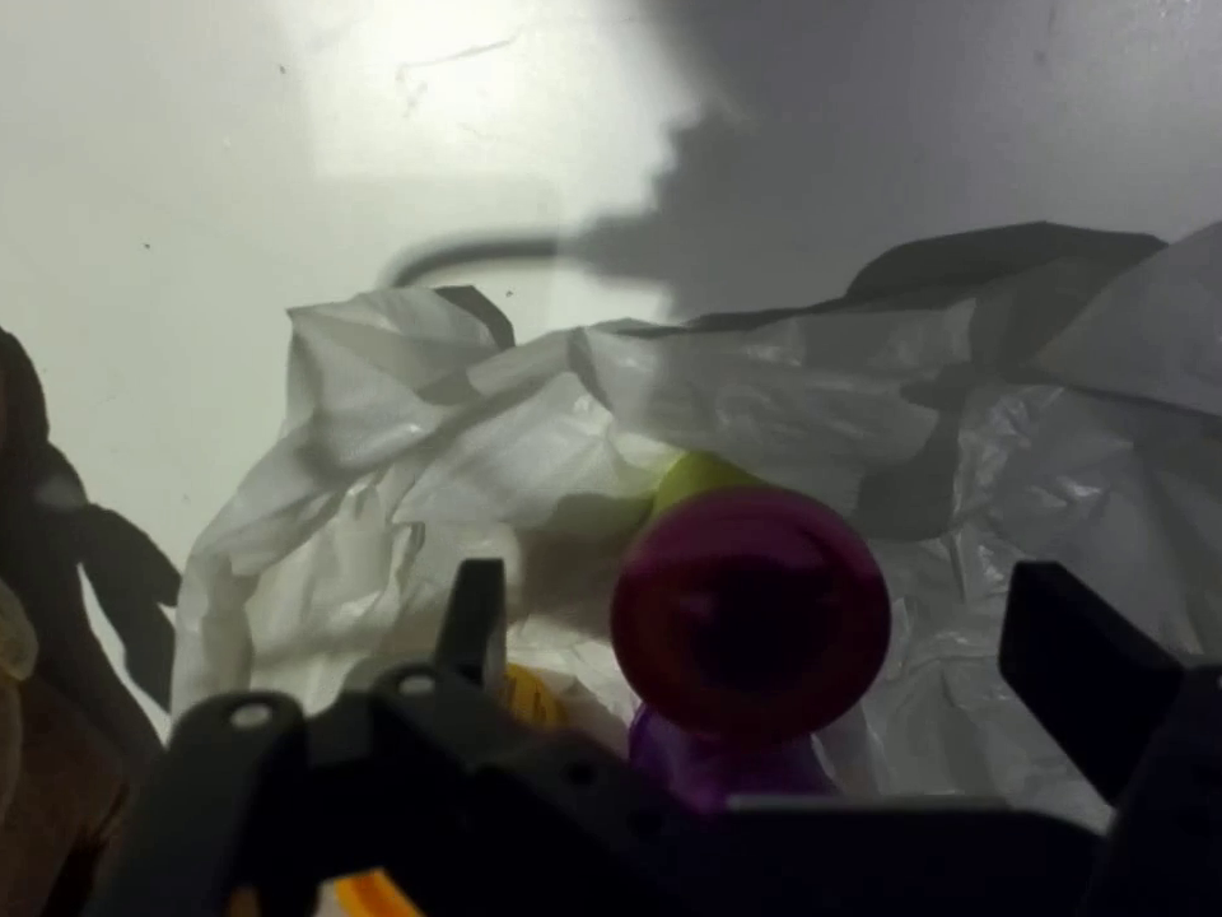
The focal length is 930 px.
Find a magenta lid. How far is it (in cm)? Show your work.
Position in the image: (750, 617)
Endpoints: (621, 569), (881, 665)
Size in pixels = √((881 − 621)² + (665 − 569)²) = 277 px
Real size ≈ 5.0 cm
Depth = focal length × real size ÷ size in pixels = 930 × 5.0 ÷ 277 = 16.8 cm
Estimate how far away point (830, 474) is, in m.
0.177
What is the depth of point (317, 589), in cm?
19.6
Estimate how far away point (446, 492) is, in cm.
19.4
